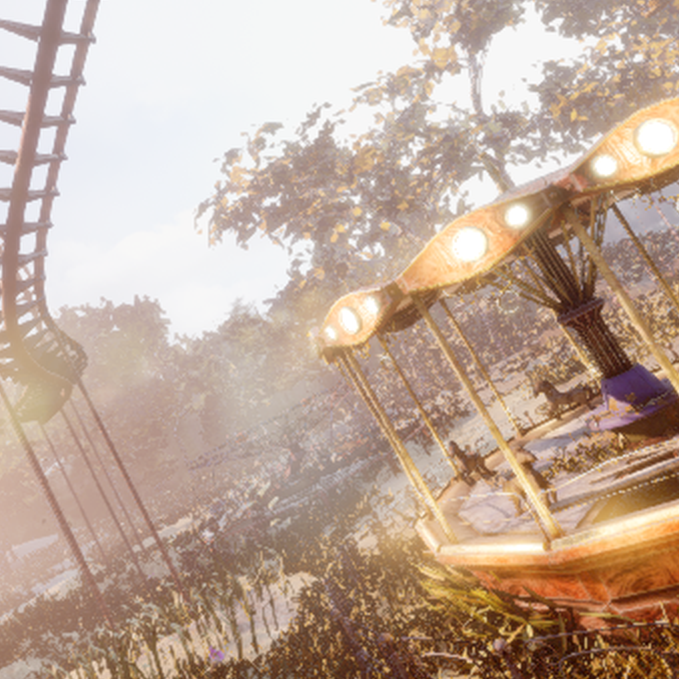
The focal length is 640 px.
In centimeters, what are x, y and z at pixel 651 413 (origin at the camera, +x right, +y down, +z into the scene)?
(433, 107, 1021)

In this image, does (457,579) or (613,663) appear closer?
(613,663)

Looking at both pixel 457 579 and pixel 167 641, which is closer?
pixel 457 579

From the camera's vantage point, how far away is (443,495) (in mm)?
12837

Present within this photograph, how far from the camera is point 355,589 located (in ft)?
45.6

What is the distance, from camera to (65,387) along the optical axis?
20925 mm

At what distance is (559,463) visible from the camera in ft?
36.6

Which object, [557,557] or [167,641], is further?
[167,641]

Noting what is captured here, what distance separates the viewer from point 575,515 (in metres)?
8.97

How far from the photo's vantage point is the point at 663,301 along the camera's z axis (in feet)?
116

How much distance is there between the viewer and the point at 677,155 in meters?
7.29

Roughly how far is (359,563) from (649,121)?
10.8 meters

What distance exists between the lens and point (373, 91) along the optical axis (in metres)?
54.4

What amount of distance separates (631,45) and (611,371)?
224ft

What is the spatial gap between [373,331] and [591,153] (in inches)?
125

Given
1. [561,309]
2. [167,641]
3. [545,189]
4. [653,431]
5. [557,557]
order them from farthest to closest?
[167,641], [561,309], [653,431], [557,557], [545,189]

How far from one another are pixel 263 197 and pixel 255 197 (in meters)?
1.30

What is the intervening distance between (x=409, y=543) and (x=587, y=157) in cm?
1022

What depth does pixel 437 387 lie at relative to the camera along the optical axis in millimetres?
54154

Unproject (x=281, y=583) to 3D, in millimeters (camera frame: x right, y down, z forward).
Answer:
(-1783, 6979, 18258)

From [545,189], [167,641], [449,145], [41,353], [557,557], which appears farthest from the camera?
[449,145]

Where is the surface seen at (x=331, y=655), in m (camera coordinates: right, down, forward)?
(-0.25, 5.87, 12.03)

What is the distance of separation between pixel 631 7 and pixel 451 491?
81966 mm
